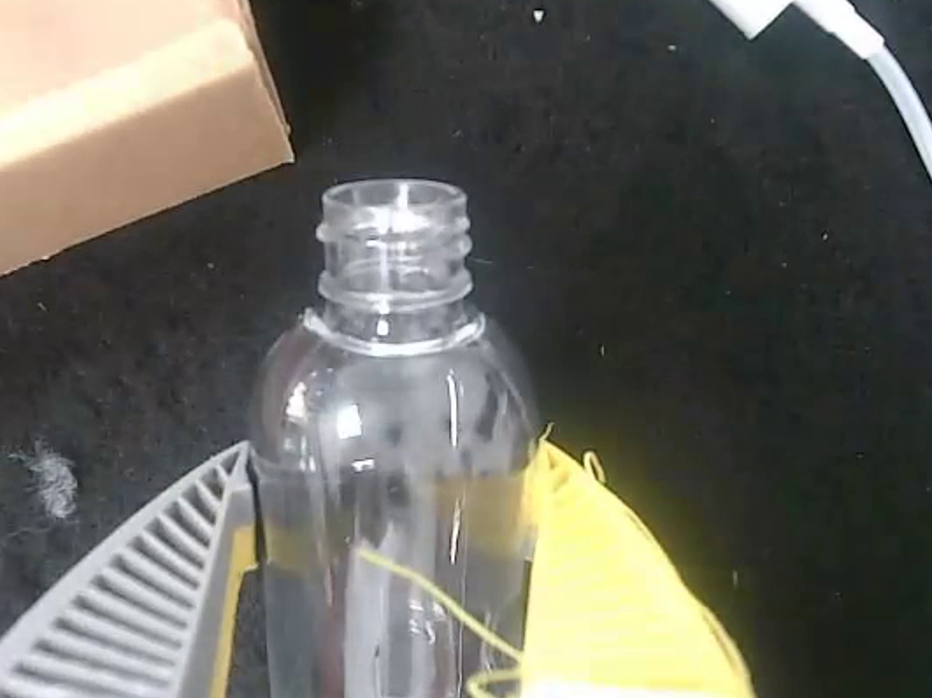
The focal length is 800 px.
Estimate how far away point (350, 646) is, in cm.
11.2
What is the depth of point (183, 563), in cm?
9.8
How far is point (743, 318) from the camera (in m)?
0.156
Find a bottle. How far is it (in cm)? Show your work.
Pixel: (399, 428)
Opposite edges: (257, 484), (523, 484)
Size in pixels = 523 - 257 = 266 px
Actual size: about 3.8 cm
Distance from the camera = focal length * actual size / size in pixels = 800 * 3.8 / 266 = 11.4 cm
